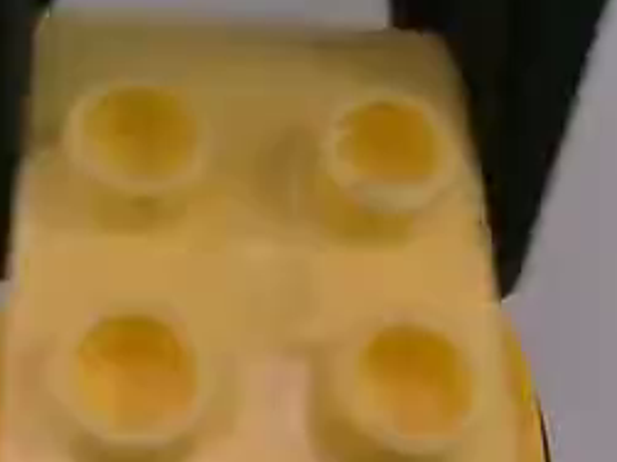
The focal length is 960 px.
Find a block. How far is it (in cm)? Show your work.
Pixel: (256, 379)
Edges: (10, 291), (496, 316)
Apparent size = sqrt((496 - 10)**2 + (316 - 291)**2) = 487 px
Real size ~ 3.1 cm
Distance from the camera = focal length * real size / apparent size = 960 * 3.1 / 487 = 6.1 cm
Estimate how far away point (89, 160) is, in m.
0.06
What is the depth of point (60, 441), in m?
0.06
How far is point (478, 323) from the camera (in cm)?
6.2
